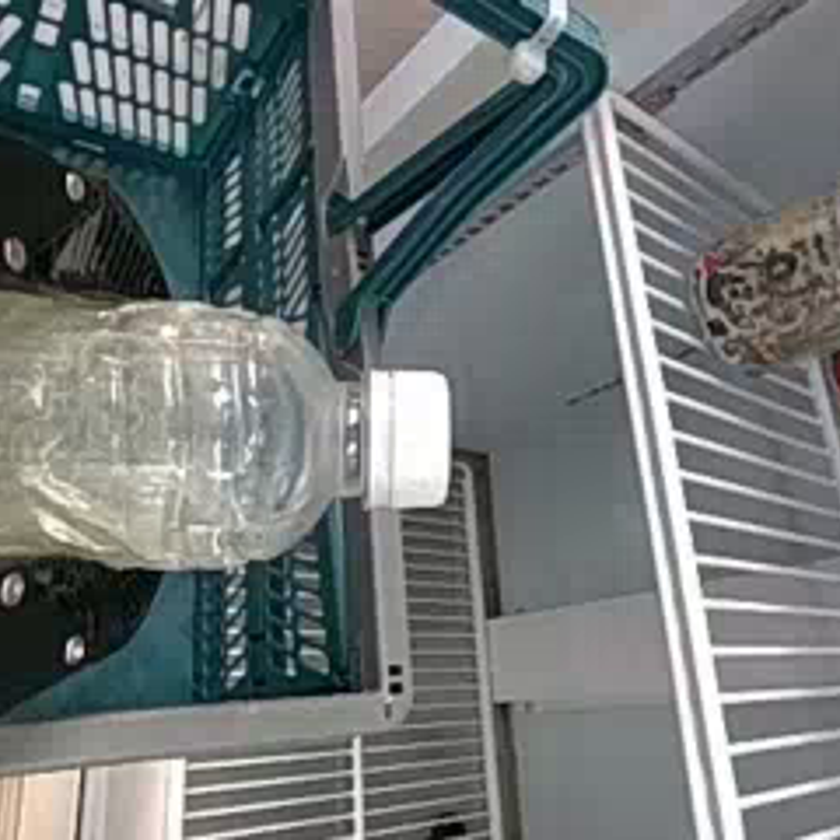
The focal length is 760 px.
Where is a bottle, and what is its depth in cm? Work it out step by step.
Position in the image: (12, 425)
Edges: (108, 562), (118, 307)
Size in the image = √((118 - 108)² + (562 - 307)²) = 255 px
Physical size ≈ 5.0 cm
Distance from the camera = focal length · physical size / size in the image = 760 · 5.0 / 255 = 14.9 cm
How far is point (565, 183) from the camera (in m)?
0.437
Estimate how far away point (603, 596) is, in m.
0.745
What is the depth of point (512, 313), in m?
0.576
